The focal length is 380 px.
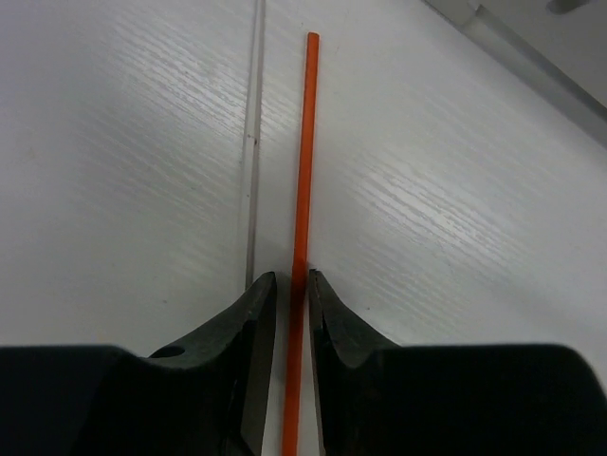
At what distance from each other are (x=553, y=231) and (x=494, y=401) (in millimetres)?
154

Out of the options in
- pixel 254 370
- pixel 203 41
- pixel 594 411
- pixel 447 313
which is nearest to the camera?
pixel 594 411

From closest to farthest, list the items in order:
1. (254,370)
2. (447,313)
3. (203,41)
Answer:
(254,370) → (203,41) → (447,313)

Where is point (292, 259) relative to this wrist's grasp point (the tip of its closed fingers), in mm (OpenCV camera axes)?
(0, -7, 3)

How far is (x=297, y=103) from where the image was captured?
14.1 cm

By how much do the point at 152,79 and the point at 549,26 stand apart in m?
0.132

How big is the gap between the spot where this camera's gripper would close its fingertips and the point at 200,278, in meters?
0.037

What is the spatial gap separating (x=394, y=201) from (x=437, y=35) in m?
0.064

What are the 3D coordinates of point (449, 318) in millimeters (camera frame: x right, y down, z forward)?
(62, 38, 161)

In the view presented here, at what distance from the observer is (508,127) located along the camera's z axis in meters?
0.147

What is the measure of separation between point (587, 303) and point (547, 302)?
0.061 ft

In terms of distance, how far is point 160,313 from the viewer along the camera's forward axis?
153mm

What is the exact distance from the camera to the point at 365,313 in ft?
0.518

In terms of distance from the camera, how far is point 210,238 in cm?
14.8

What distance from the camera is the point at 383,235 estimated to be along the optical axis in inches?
5.99

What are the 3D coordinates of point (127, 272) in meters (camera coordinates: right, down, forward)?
(-0.071, 0.017, 0.149)

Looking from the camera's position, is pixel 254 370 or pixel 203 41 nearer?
pixel 254 370

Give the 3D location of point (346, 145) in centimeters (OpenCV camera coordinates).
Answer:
(1.6, -3.3, 14.5)

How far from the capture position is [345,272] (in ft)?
0.506

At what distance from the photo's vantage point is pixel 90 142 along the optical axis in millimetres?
139

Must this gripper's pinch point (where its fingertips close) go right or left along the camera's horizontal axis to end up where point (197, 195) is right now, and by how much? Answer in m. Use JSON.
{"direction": "left", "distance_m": 0.036}

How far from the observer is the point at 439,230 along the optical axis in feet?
0.502

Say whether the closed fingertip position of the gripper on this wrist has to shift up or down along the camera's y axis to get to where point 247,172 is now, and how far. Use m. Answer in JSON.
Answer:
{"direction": "up", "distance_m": 0.042}

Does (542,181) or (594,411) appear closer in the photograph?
(594,411)

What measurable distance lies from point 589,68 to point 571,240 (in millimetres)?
72

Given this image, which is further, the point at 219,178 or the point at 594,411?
the point at 219,178
